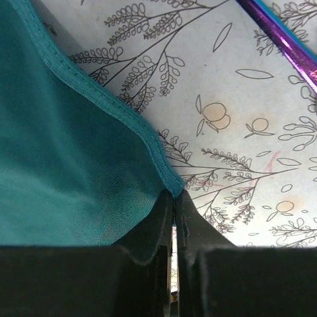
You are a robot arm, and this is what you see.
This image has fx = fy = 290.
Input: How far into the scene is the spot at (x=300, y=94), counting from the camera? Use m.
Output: 0.108 meters.
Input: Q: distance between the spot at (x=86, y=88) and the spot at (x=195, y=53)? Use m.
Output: 0.044 meters.
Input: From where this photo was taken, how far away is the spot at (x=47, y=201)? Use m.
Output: 0.167 meters.
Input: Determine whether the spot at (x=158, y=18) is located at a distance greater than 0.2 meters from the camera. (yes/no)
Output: No.
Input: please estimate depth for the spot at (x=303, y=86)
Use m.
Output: 0.106 meters.
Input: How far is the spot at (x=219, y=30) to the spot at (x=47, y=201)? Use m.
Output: 0.129 meters.
